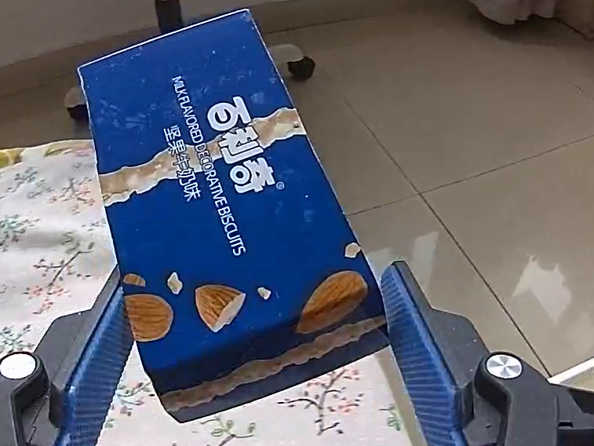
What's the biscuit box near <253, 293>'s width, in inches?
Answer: approximately 2.0 in
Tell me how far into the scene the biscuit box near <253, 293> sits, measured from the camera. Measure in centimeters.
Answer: approximately 10.1 cm
